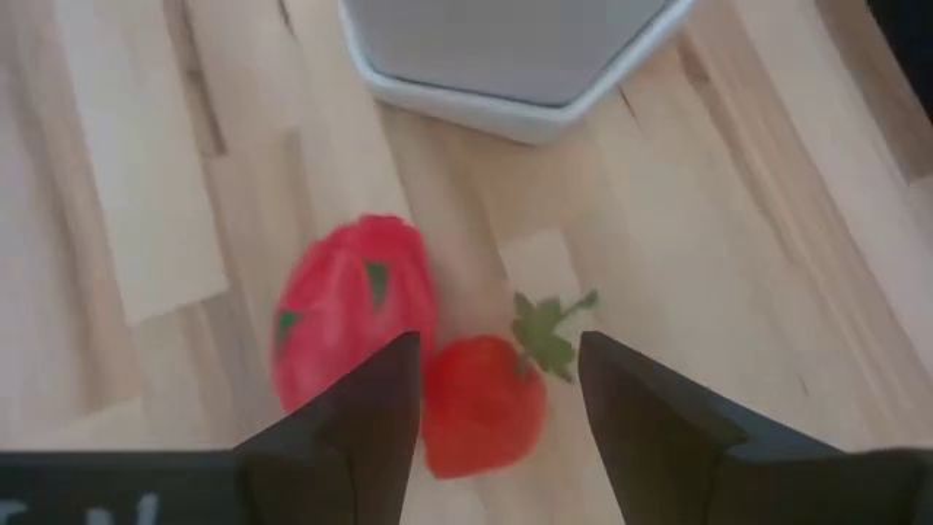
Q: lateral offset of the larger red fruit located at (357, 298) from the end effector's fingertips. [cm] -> Left 3.8 cm
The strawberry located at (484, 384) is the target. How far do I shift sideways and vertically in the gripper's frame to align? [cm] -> Left 0.5 cm, then down 2.0 cm
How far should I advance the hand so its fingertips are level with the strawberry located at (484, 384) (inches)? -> Approx. 0.6 in
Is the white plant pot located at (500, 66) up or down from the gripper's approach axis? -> Up
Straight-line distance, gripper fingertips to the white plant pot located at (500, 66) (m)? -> Approx. 0.080 m
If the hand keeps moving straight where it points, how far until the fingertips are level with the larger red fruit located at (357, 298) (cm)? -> Approx. 1.7 cm
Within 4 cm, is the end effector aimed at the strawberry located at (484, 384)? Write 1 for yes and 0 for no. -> 1
